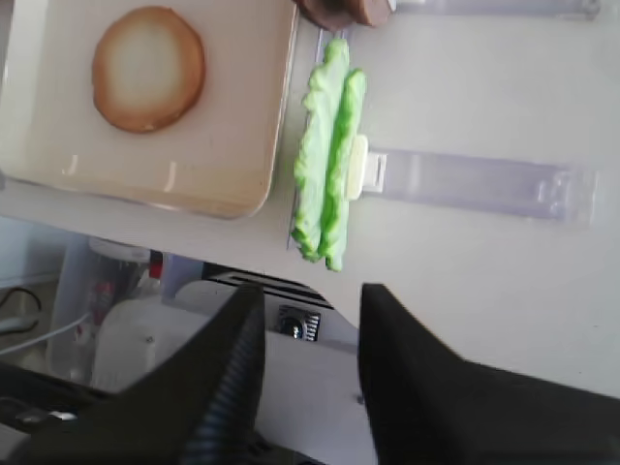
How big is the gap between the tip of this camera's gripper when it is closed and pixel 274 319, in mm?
672

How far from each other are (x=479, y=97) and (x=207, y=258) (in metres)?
0.222

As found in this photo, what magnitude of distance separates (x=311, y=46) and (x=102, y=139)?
188 mm

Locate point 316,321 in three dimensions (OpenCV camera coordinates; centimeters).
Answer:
(0.5, 16.5, 75.5)

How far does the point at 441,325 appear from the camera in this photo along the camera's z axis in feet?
1.018

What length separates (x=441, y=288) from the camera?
310 millimetres

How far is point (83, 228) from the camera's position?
1.290 ft

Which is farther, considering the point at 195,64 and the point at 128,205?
the point at 128,205

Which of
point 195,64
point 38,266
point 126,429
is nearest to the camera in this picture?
point 126,429

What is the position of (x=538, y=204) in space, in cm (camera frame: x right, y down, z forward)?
(13.8, -0.8, 29.3)

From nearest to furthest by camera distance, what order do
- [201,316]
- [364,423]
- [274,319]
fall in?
[364,423], [201,316], [274,319]

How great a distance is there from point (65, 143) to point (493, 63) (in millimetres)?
338

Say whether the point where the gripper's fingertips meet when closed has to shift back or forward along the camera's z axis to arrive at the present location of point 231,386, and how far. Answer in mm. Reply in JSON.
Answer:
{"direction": "back", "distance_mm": 43}

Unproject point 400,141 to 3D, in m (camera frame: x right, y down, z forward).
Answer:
(0.059, -0.051, 0.317)

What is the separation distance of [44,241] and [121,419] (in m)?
1.262

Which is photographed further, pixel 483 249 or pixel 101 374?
pixel 101 374

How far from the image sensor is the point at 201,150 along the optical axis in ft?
1.185

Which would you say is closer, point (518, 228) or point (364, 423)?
point (518, 228)

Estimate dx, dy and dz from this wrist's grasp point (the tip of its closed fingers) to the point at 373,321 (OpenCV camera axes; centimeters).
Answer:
(1.3, -0.3, -2.3)

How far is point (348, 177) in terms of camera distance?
26.4 centimetres

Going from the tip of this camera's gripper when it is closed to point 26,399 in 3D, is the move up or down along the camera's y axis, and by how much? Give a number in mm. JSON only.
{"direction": "down", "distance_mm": 152}

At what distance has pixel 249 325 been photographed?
0.317ft

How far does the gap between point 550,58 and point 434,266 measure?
146 mm

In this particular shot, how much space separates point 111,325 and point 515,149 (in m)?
0.575

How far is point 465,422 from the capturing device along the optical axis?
6.1 cm

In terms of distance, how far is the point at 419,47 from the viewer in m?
0.313

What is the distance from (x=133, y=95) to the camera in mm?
363
